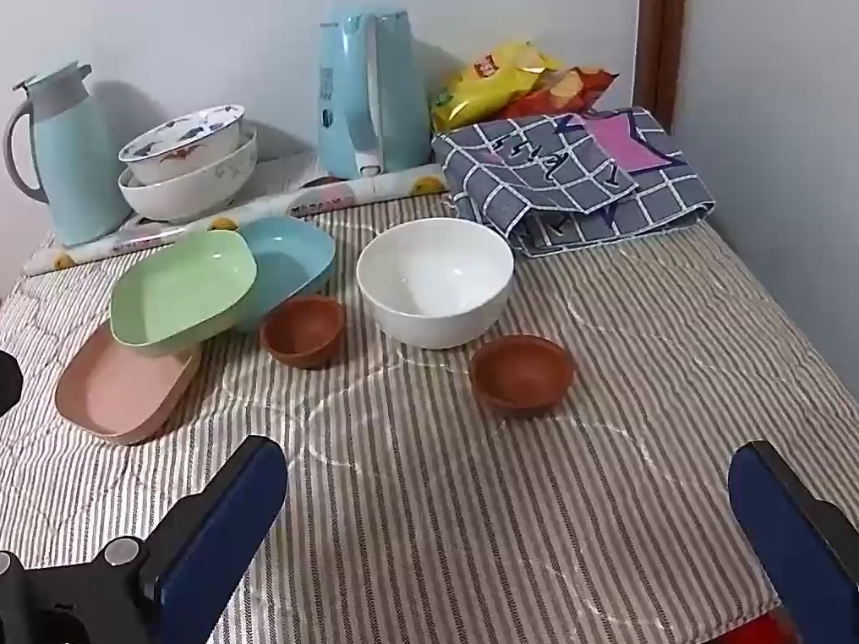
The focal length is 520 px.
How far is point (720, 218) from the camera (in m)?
0.708
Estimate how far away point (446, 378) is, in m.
0.385
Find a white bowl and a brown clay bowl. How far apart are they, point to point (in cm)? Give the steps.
White bowl: pixel (434, 279), depth ≈ 44.0 cm
Brown clay bowl: pixel (519, 374), depth ≈ 37.5 cm
Difference in the image plane ≈ 10.0 cm
Depth difference = 44.0 - 37.5 = 6.5 cm
Total distance = √(difference in the image plane² + depth difference²) = √(10.0² + 6.5²) = 11.9 cm
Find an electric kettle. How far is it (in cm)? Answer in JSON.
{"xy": [373, 104], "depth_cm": 52.6}
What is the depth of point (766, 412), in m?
0.355
